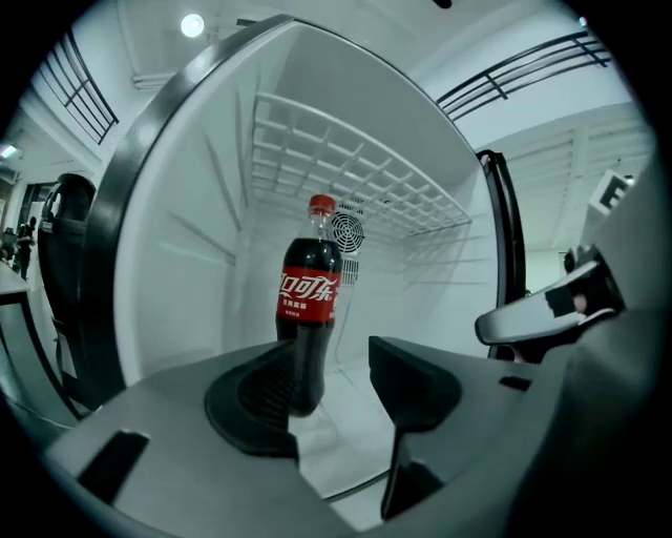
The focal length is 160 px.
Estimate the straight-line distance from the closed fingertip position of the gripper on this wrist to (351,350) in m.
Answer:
0.232

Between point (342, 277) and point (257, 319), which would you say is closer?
point (257, 319)

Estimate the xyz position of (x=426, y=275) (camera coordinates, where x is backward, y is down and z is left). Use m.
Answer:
(-0.314, 0.020, -0.197)

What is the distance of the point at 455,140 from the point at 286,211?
0.320 meters

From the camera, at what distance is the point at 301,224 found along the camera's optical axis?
0.280m

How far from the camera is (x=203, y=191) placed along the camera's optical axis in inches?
2.88

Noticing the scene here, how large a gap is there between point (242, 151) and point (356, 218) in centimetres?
23.5

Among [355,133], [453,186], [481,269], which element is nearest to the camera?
[355,133]

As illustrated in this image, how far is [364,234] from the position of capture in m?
0.336

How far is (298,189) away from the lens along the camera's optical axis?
8.86 inches

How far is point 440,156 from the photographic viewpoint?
0.220 m

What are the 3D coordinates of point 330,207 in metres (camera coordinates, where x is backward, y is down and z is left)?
(-0.167, -0.065, 0.006)

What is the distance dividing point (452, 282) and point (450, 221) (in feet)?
0.383

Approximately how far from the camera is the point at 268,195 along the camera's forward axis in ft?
0.826

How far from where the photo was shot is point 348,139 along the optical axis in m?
0.219

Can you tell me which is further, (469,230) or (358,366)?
(358,366)

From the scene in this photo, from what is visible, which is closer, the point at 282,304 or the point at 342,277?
the point at 282,304

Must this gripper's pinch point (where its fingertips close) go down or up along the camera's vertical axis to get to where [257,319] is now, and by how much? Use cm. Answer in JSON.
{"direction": "down", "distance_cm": 3.4}

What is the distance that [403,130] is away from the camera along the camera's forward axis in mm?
191

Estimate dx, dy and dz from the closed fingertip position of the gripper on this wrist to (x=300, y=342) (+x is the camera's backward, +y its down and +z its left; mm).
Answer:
(-26, 16, 40)

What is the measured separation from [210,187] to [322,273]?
11.0cm

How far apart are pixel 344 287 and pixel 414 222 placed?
0.195m

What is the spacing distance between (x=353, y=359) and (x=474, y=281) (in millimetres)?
279

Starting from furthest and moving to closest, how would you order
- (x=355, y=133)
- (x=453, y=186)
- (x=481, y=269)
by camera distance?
(x=453, y=186), (x=481, y=269), (x=355, y=133)

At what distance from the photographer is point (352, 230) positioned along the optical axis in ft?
1.017

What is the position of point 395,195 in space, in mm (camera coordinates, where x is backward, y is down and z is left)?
(-216, -106, -89)

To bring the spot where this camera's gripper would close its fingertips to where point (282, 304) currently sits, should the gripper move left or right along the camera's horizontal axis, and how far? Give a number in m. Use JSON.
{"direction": "left", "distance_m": 0.057}
